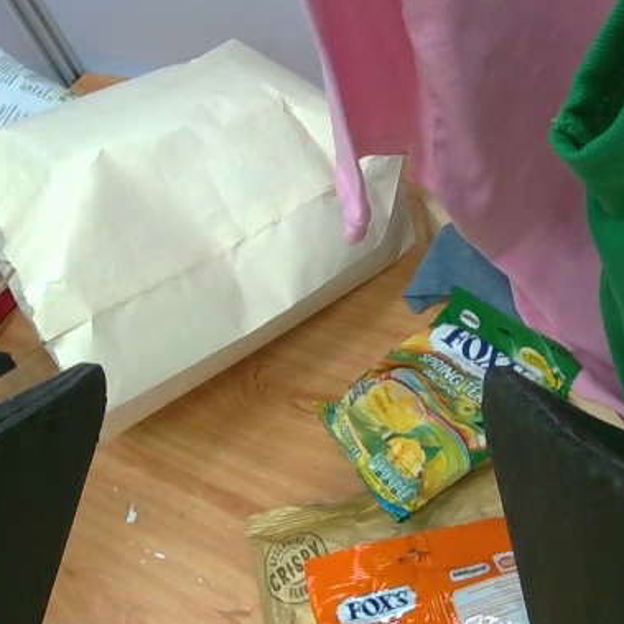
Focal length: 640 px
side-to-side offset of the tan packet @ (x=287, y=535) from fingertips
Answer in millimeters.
left by 13
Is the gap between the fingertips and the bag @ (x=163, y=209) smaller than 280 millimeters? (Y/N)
N
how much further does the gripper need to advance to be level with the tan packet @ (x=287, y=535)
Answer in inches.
2.7
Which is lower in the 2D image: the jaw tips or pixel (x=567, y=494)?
pixel (x=567, y=494)
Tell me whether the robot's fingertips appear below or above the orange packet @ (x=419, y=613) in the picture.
above
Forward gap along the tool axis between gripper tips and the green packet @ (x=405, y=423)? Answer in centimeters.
12.5
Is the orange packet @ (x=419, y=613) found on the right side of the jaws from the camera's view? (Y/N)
Y
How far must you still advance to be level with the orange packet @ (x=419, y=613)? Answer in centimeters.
1.0
